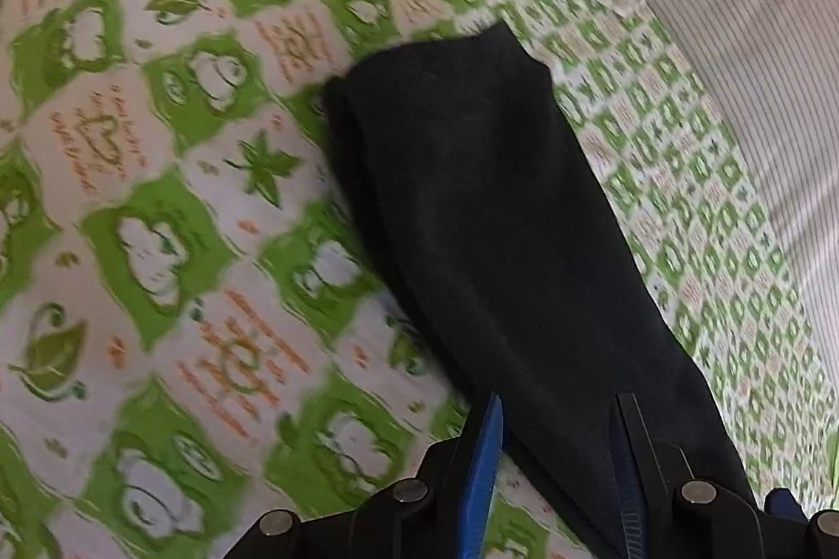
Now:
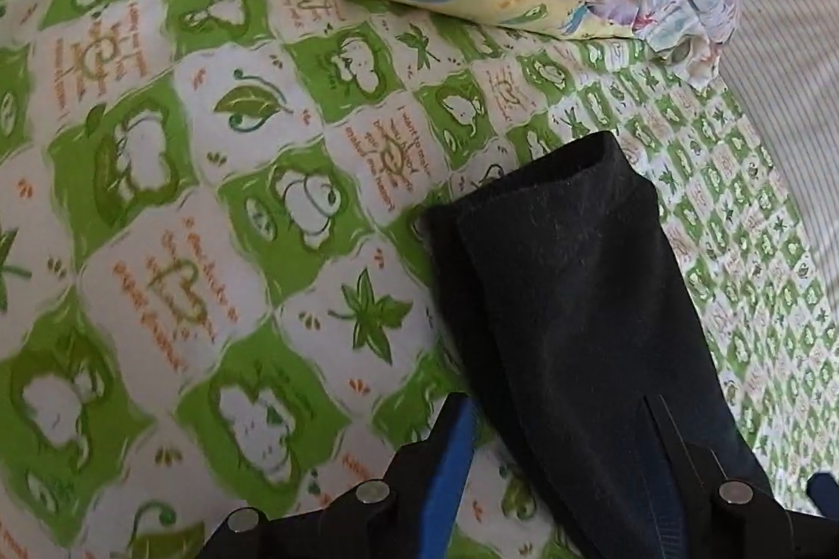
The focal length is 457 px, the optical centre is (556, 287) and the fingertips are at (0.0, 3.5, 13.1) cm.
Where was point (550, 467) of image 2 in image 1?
[438, 322]
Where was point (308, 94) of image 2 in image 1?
out of view
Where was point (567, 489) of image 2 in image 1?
[458, 347]
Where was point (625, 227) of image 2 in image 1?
[516, 102]
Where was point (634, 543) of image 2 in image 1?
[547, 425]
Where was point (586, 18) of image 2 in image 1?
out of view
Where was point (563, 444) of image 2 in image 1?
[444, 294]
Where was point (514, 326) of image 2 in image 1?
[390, 172]
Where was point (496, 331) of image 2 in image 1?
[374, 178]
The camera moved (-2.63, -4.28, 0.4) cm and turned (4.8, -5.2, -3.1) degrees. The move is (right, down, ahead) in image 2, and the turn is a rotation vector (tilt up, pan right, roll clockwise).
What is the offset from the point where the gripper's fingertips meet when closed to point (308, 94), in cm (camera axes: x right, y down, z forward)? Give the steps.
Match in image 1: out of view, so can't triangulate
Depth by eye ≈ 13.1 cm
Right of the camera ≈ -8.6 cm
Down from the camera ≈ -6.7 cm
Offset = (right, down, depth) - fingertips = (-8.6, -6.7, 13.1) - (0.0, 3.5, 13.1) = (-8.6, -10.2, 0.0) cm
Would closing now pinch that exact spot? no
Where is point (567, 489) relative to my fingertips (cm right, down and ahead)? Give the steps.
Match in image 1: (458, 347)
Lens distortion: too large to triangulate
Depth by eye ≈ 15.7 cm
Right of the camera ≈ 0.4 cm
Down from the camera ≈ 7.4 cm
Offset = (right, down, depth) - fingertips = (0.4, 7.4, 15.7) - (0.0, 3.5, 13.1) = (0.4, 3.9, 2.6) cm
Would closing now pinch that exact spot? no
